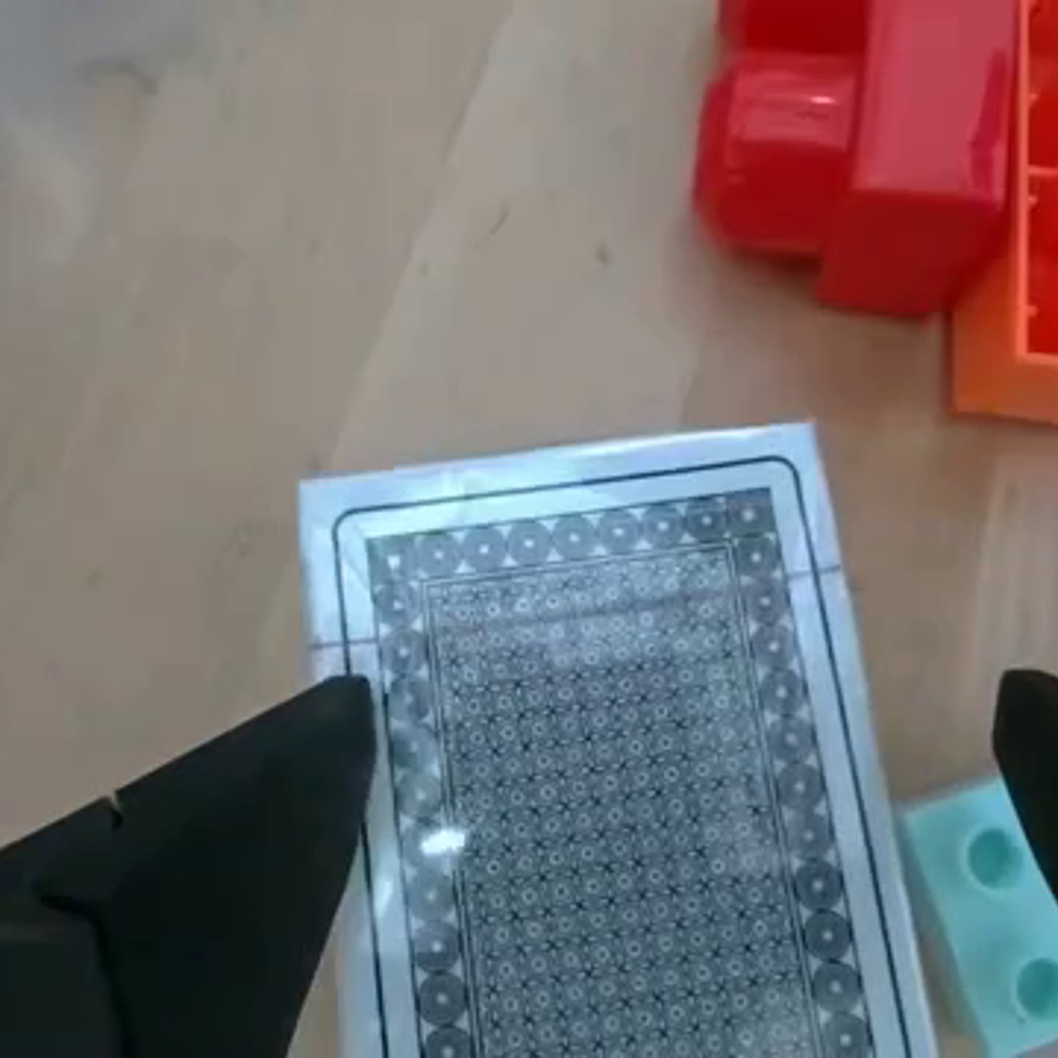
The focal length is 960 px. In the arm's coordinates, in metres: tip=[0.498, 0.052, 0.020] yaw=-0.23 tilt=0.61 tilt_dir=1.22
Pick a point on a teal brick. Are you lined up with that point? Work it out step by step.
Teal brick: pixel (994, 880)
Where the gripper would land if lowered straight down: (677, 706)
Offset right in the picture: about 0.037 m
Offset up in the picture: about -0.019 m
Picture right, in the arm's axes = (cos(yaw), sin(yaw)) = (cos(-0.23), sin(-0.23)) = (0.974, -0.228)
Picture up, in the arm's axes = (-sin(yaw), cos(yaw)) = (0.228, 0.974)
Move = offset right * picture right + offset up * picture up = 0.037 * (0.974, -0.228) + (-0.019) * (0.228, 0.974) = (0.032, -0.027) m
Target = tip + move = (0.498, 0.052) + (0.032, -0.027) = (0.530, 0.025) m
Length of the move = sqrt(0.032^2 + (-0.027)^2) = 0.042 m
Lined up (within 0.02 m)? 0.042 >= 0.02, so no
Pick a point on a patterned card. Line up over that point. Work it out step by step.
Patterned card: pixel (598, 733)
Where the gripper would land if lowered straight down: (677, 706)
Offset right in the picture: about -0.010 m
Offset up in the picture: about -0.003 m
Picture right, in the arm's axes = (cos(yaw), sin(yaw)) = (cos(-0.23), sin(-0.23)) = (0.974, -0.228)
Picture up, in the arm's axes = (-sin(yaw), cos(yaw)) = (0.228, 0.974)
Move = offset right * picture right + offset up * picture up = -0.010 * (0.974, -0.228) + (-0.003) * (0.228, 0.974) = (-0.010, -0.001) m
Target = tip + move = (0.498, 0.052) + (-0.010, -0.001) = (0.488, 0.051) m
Length of the move = sqrt((-0.010)^2 + (-0.001)^2) = 0.010 m
Already lined up (within 0.02 m)? 0.010 < 0.02, so yes
